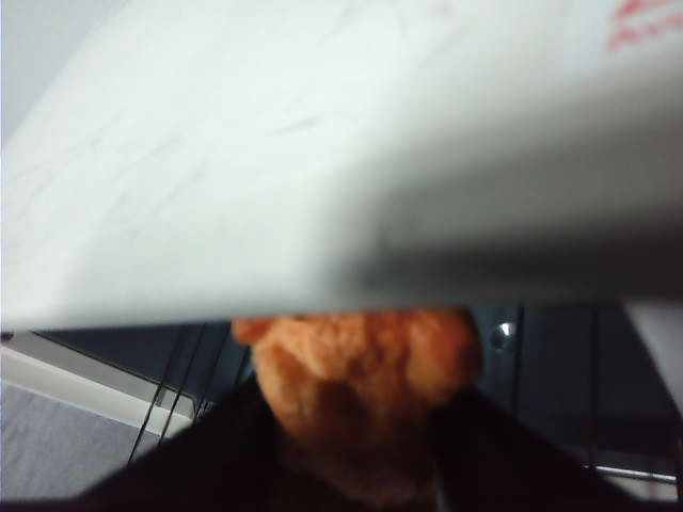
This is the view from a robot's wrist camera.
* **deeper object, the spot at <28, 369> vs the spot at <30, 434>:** The spot at <30, 434>.
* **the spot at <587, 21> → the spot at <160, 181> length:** 6.6 cm.
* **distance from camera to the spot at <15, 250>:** 12.0 cm.
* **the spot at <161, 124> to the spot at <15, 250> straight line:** 5.6 cm.
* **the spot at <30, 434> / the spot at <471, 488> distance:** 60.7 cm.
